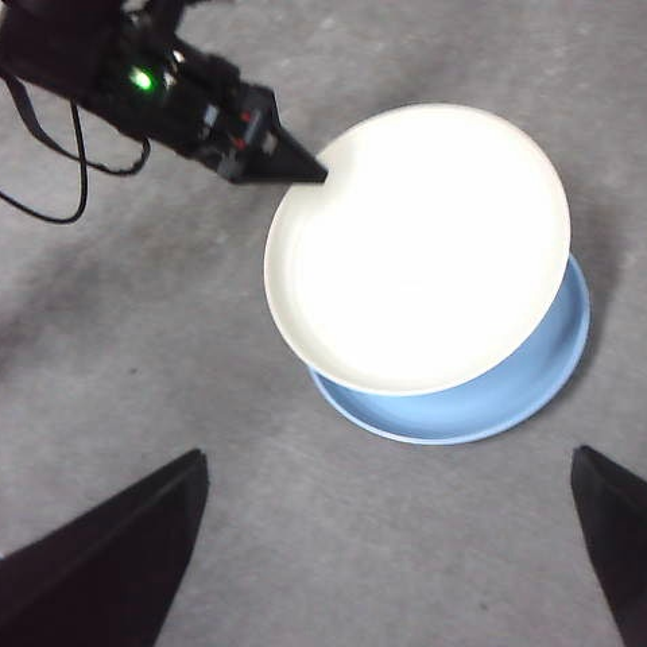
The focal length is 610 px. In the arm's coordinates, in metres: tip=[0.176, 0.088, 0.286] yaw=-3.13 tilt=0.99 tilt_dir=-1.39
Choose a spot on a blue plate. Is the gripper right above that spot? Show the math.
Blue plate: at (541, 371)
Spot straight below the gripper: (505, 638)
Error right in the picture ~ 0.041 m
Error up in the picture ~ 0.156 m
Picture right, in the arm's axes = (cos(yaw), sin(yaw)) = (cos(-3.13), sin(-3.13)) = (-1.000, -0.012)
Picture up, in the arm's axes = (-sin(yaw), cos(yaw)) = (0.012, -1.000)
Move = error right * picture right + error up * picture up = 0.041 * (-1.000, -0.012) + 0.156 * (0.012, -1.000) = (-0.039, -0.156) m
Goal = tip + move = (0.176, 0.088) + (-0.039, -0.156) = (0.137, -0.068) m
Length of the move = sqrt((-0.039)**2 + (-0.156)**2) = 0.161 m
Lined up (within 0.02 m)? 0.161 >= 0.02, so no
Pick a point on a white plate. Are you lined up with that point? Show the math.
White plate: at (418, 248)
Spot straight below the gripper: (505, 638)
Error right in the picture ~ -0.027 m
Error up in the picture ~ 0.221 m
Picture right, in the arm's axes = (cos(yaw), sin(yaw)) = (cos(-3.13), sin(-3.13)) = (-1.000, -0.012)
Picture up, in the arm's axes = (-sin(yaw), cos(yaw)) = (0.012, -1.000)
Move = error right * picture right + error up * picture up = -0.027 * (-1.000, -0.012) + 0.221 * (0.012, -1.000) = (0.030, -0.221) m
Goal = tip + move = (0.176, 0.088) + (0.030, -0.221) = (0.206, -0.133) m
Length of the move = sqrt(0.030**2 + (-0.221)**2) = 0.223 m
Lined up (within 0.02 m)? 0.223 >= 0.02, so no
